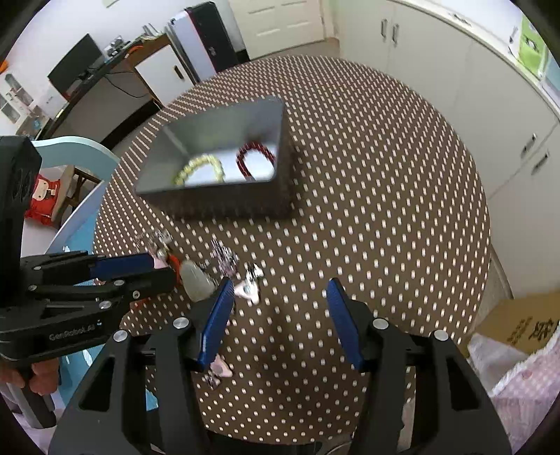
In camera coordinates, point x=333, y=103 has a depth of 9.8 in.
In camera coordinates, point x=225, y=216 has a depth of 8.4 in.
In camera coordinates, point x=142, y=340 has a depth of 2.5 in.
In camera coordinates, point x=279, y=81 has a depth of 11.3 in.
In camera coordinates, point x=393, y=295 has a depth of 6.4 in.
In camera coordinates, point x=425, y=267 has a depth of 6.4 in.
